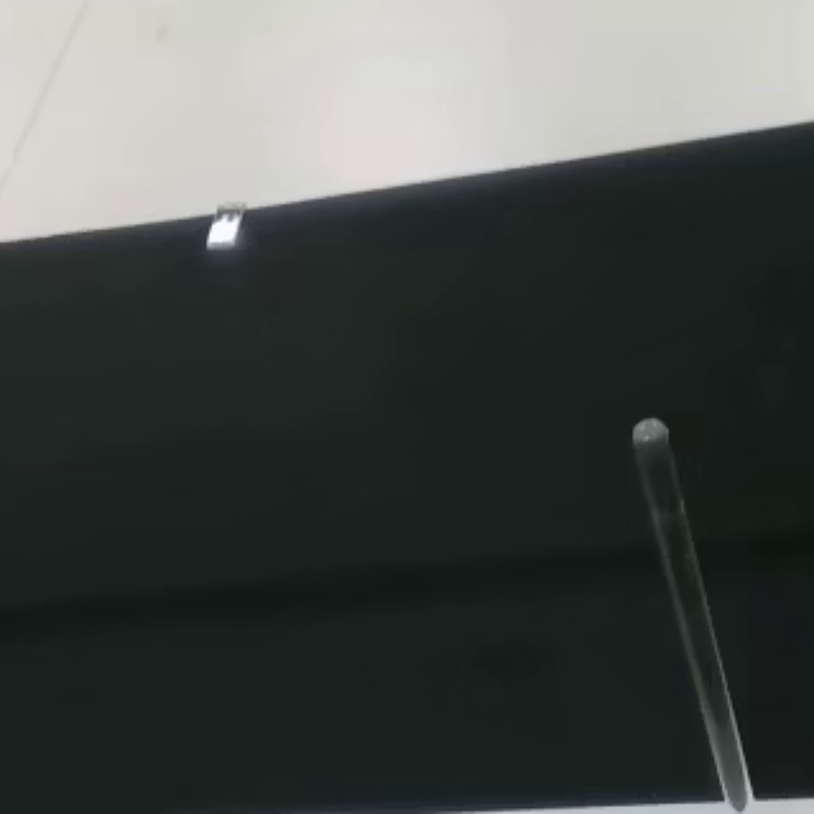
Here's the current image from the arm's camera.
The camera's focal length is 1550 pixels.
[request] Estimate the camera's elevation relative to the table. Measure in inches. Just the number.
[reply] 18.9
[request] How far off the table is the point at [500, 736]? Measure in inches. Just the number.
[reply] 0.0
